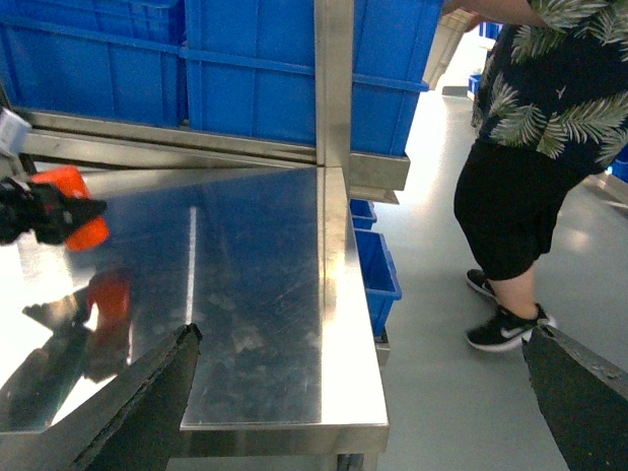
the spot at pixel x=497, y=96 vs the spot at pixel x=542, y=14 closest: the spot at pixel x=542, y=14
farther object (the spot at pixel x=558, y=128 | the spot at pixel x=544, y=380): the spot at pixel x=558, y=128
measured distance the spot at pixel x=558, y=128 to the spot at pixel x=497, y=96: 6.5 inches
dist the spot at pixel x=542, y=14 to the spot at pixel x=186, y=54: 27.3 inches
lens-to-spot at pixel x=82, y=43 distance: 31.9 inches
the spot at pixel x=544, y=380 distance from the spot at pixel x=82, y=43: 38.2 inches
